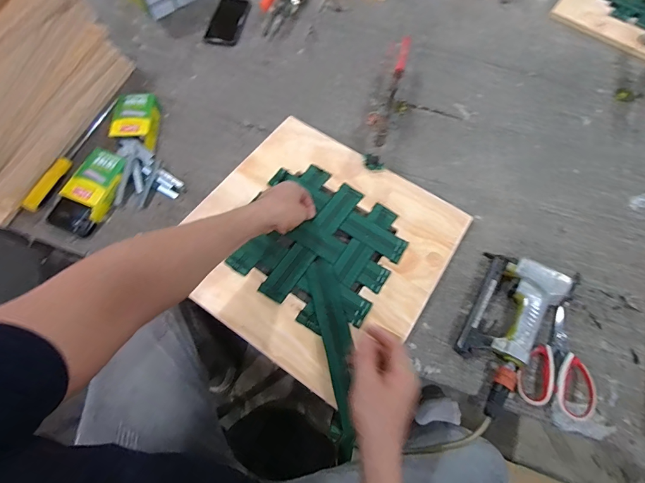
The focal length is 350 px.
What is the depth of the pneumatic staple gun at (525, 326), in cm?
55.7
